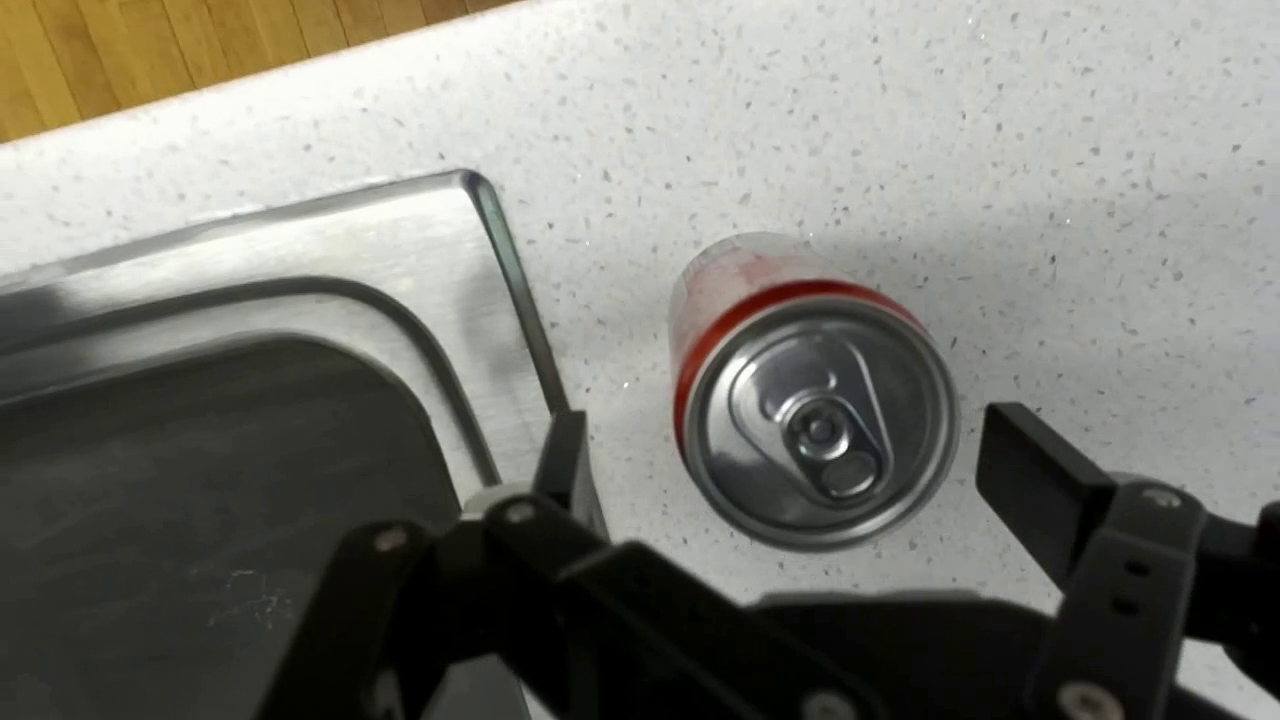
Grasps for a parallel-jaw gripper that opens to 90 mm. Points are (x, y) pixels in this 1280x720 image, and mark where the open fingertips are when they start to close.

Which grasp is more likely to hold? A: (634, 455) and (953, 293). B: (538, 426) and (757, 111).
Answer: A

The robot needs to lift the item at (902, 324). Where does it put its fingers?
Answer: [[652, 464], [940, 296]]

